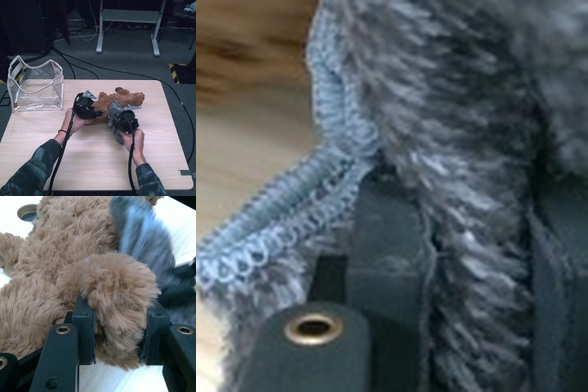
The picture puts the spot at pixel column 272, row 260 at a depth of 0.10 m.
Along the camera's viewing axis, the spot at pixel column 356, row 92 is 0.09 m out.
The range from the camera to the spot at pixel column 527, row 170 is 0.09 m.
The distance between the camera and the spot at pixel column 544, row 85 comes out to 0.08 m.
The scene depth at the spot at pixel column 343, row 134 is 0.09 m.
